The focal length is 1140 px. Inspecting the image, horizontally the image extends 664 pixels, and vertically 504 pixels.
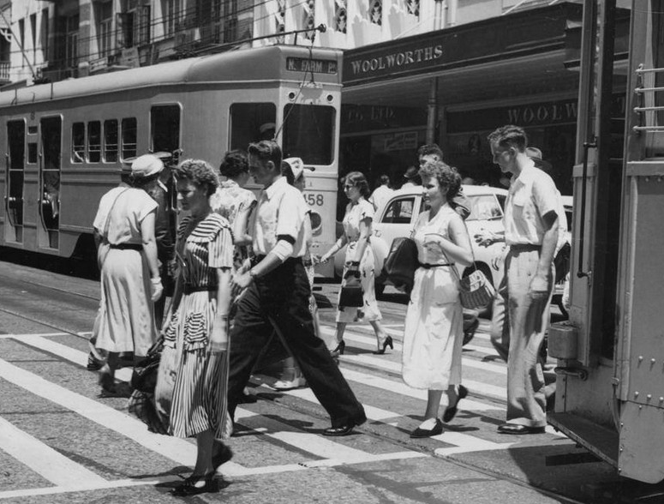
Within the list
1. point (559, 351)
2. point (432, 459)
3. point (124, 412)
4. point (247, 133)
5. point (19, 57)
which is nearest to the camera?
point (559, 351)

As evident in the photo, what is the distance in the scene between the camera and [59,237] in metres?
19.5

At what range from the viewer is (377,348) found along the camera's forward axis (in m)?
11.6

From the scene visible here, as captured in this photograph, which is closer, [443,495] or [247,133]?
[443,495]

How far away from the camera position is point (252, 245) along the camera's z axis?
8090 mm

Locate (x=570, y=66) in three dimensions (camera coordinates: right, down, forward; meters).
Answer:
(1.32, -1.03, 6.32)

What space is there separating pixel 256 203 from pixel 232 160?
65 cm

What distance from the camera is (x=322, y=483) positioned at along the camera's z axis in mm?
6145

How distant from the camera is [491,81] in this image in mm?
21656

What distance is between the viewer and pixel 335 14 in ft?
89.6

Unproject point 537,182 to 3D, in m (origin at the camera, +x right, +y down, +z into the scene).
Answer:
(1.28, -0.43, 7.10)

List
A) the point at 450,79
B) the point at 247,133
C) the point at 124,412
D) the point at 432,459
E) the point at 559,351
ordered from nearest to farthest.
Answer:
the point at 559,351 → the point at 432,459 → the point at 124,412 → the point at 247,133 → the point at 450,79

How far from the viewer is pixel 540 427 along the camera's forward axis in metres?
7.40

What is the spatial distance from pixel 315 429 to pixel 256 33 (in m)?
25.2

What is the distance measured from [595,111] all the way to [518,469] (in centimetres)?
213

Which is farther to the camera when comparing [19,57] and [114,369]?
[19,57]

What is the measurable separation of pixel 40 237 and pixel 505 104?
9.47 m

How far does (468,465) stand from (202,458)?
1.66 metres

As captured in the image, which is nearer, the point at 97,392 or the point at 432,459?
the point at 432,459

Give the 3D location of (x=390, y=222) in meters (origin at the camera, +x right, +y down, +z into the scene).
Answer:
(0.85, -0.43, 16.63)

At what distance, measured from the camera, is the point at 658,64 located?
4942 mm

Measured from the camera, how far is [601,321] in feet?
18.5

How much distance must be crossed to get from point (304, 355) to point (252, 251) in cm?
106
